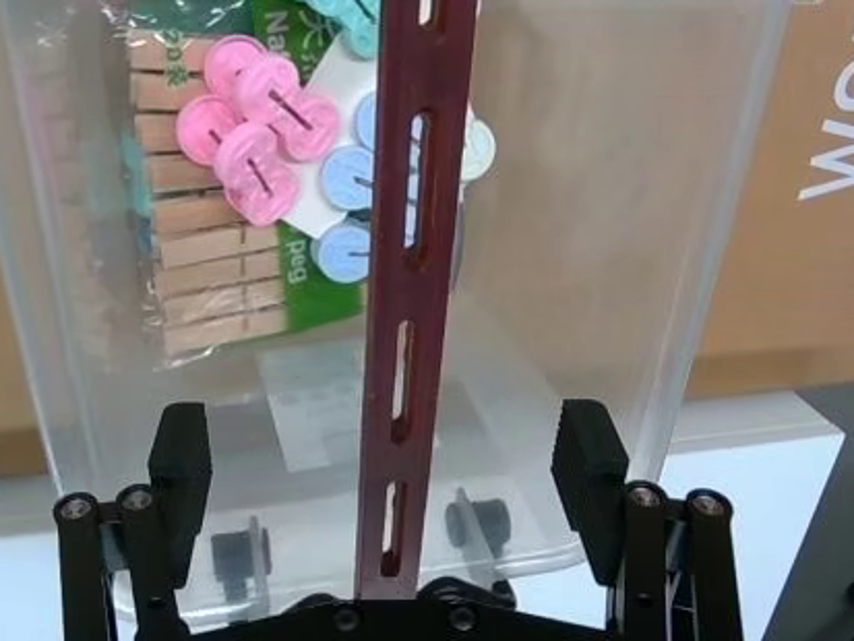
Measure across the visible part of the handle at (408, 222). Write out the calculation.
Real size ≈ 1.9 cm
Opposite edges: (373, 221), (456, 224)
Size in the image = sqrt((456 - 373)^2 + (224 - 221)^2) = 83 px
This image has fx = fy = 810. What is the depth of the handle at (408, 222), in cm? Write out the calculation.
Distance = focal length * real size / size in the image = 810 * 1.9 / 83 = 18.5 cm
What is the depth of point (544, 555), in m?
0.29
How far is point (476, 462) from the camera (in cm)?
32.2
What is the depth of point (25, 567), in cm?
39.3
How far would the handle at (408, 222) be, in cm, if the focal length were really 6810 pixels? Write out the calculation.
Distance = focal length * real size / size in the image = 6810 * 1.9 / 83 = 155.9 cm
